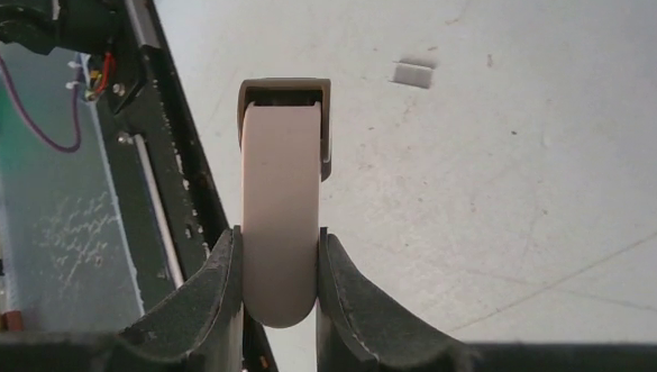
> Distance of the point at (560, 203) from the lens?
Roughly 10.0 inches
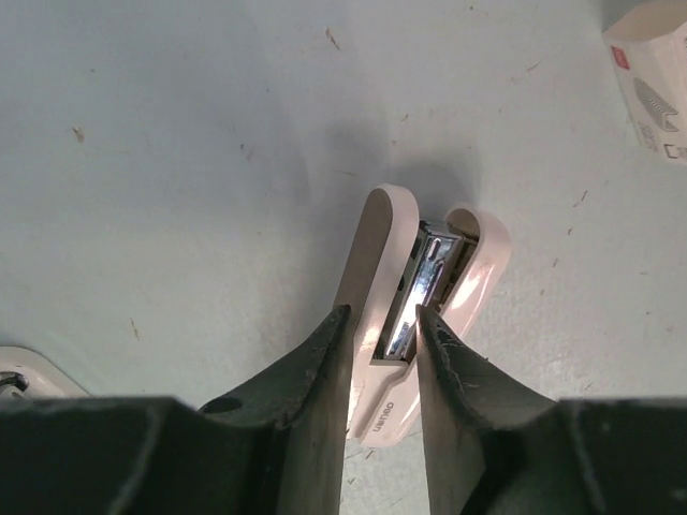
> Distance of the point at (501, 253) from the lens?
Roughly 5.9 inches
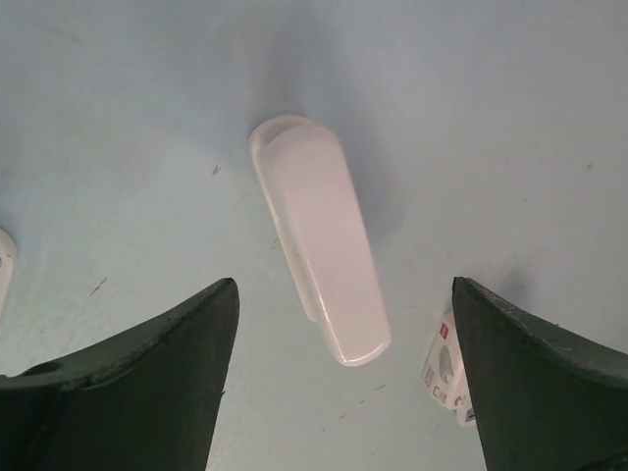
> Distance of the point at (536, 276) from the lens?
Roughly 11.1 inches
